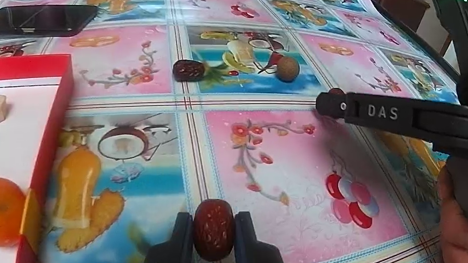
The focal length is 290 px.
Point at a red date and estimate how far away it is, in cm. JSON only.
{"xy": [214, 218], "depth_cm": 11.4}
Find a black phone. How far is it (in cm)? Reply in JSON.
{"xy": [23, 20], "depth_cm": 27.3}
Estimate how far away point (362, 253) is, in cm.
14.5
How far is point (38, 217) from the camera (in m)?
0.13
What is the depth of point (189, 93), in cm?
22.6
